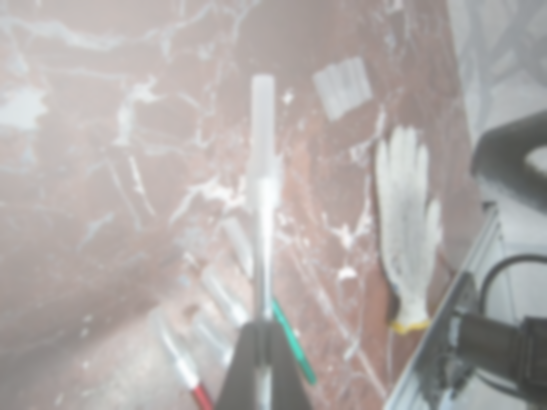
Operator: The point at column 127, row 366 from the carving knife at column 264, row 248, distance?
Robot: About 103 millimetres.
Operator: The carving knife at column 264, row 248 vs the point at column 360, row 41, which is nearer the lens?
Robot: The carving knife at column 264, row 248.
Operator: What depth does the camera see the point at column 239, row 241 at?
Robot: The depth is 147 millimetres.
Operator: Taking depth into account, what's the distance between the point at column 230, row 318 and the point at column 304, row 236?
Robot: Approximately 83 millimetres.
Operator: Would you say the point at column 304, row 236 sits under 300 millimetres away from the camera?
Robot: Yep
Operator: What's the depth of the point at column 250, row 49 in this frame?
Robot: That's 165 millimetres.
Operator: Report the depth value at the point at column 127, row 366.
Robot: It's 116 millimetres away.
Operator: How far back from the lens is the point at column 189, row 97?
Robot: 139 millimetres or so.
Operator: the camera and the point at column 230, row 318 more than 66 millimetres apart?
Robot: Yep
